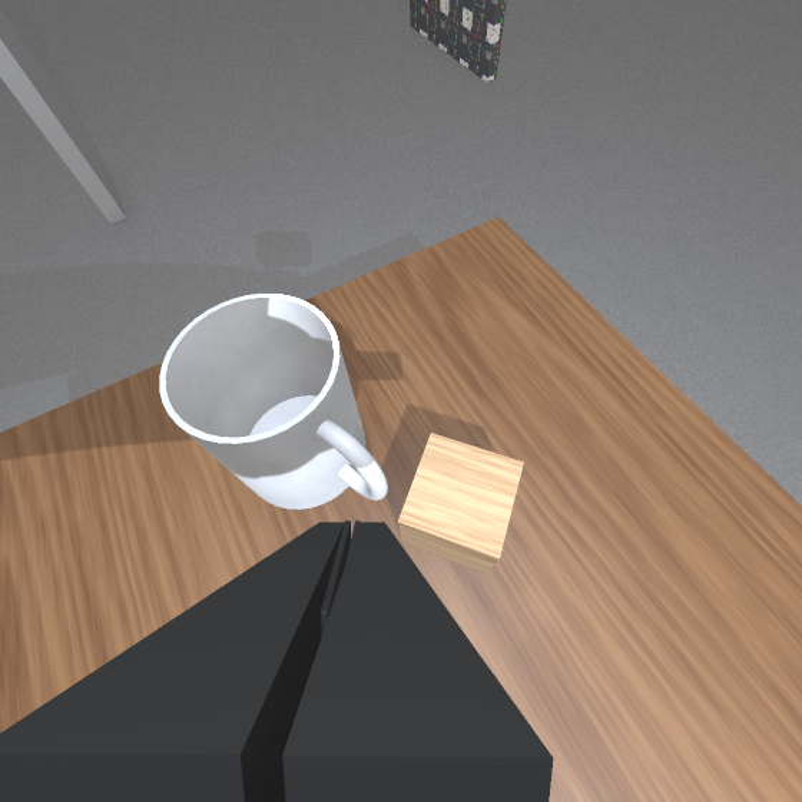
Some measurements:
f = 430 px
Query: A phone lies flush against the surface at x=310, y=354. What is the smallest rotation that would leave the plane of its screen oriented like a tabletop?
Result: 90 deg
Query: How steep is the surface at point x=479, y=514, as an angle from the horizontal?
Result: 0 deg
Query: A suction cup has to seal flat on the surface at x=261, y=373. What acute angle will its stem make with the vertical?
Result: 90 deg
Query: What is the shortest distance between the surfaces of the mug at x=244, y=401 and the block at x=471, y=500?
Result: 0.01 metres
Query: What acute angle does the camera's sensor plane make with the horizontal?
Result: 29 deg
